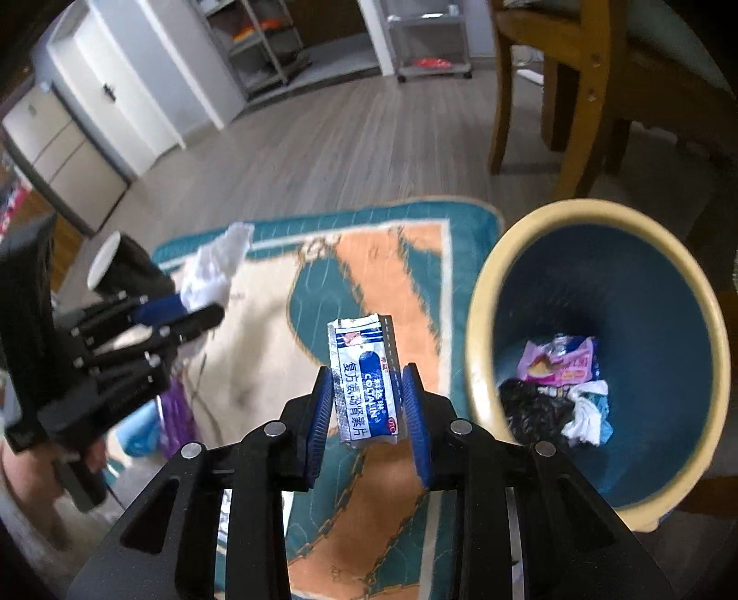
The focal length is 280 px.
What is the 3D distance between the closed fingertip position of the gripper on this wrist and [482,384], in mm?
68

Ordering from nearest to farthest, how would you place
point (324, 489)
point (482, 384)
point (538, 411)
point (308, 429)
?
point (308, 429) < point (482, 384) < point (324, 489) < point (538, 411)

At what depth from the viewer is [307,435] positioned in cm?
8.0

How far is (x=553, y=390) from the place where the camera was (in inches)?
11.46

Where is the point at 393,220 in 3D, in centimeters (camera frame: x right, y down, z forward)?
(2.3, -8.0, 26.0)

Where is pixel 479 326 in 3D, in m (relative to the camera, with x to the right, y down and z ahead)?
(0.068, 0.013, 0.167)

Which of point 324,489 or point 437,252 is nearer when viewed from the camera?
point 324,489

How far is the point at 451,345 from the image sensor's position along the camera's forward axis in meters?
0.193

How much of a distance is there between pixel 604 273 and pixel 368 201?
52.9cm

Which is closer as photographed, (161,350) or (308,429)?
(308,429)

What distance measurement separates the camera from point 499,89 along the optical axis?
0.403 meters

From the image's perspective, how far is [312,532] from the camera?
0.156m

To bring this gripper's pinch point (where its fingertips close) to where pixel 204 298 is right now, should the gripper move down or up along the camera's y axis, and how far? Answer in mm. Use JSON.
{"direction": "up", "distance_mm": 41}

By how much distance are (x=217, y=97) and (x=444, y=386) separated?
6.868 feet

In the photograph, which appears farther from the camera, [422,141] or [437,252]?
[422,141]

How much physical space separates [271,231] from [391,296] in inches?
6.77

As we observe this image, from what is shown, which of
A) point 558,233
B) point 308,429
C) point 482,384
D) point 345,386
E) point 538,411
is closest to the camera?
point 308,429

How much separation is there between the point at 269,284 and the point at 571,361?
371 mm

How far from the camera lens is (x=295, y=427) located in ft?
0.273

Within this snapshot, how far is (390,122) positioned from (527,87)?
2.188ft

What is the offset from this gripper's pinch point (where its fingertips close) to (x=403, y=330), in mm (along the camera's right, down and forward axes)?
(24, -17, 82)

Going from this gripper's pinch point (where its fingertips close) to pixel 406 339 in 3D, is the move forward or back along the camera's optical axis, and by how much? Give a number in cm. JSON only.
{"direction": "forward", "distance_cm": 7.8}

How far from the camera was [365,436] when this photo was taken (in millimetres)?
114

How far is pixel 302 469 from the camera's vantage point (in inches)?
2.66

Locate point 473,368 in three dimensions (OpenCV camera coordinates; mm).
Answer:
(61, 37, 156)

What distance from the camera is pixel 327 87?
1.206 metres

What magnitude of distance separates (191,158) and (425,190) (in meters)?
1.558
